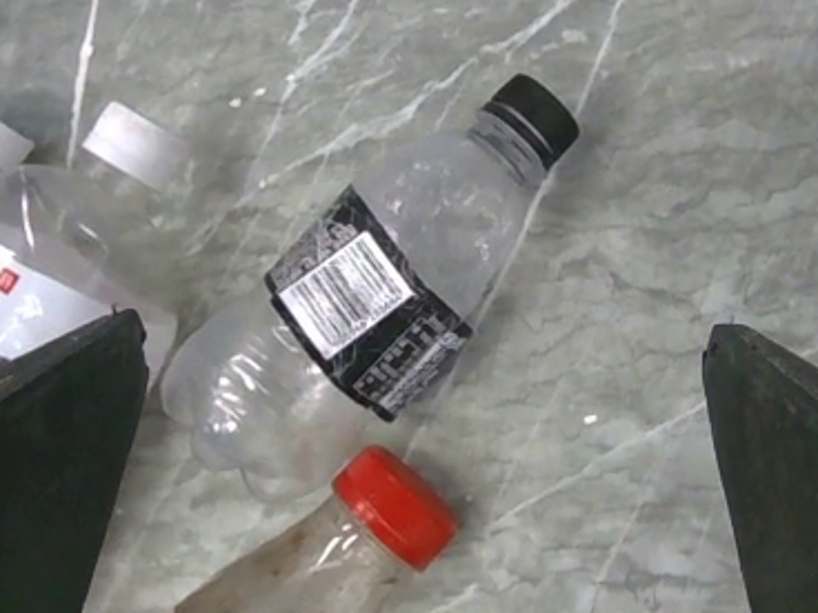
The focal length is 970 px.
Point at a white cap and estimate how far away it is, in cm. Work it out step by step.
Location: (127, 141)
Opposite edges: (97, 124), (181, 173)
Size in the image = √((181 - 97)² + (173 - 124)²) = 97 px
Real size ≈ 3.2 cm
Distance = focal length · real size / size in the image = 970 · 3.2 / 97 = 32.0 cm
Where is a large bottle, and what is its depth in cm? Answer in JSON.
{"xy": [27, 252], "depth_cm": 30.1}
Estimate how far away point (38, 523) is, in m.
0.113
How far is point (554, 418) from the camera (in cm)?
32.4
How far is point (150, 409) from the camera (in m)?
0.354
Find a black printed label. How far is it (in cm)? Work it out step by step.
Location: (381, 334)
Opposite edges: (301, 236), (427, 385)
Size in the image = √((427 - 301)² + (385 - 236)²) = 195 px
Real size ≈ 6.2 cm
Distance = focal length · real size / size in the image = 970 · 6.2 / 195 = 30.8 cm
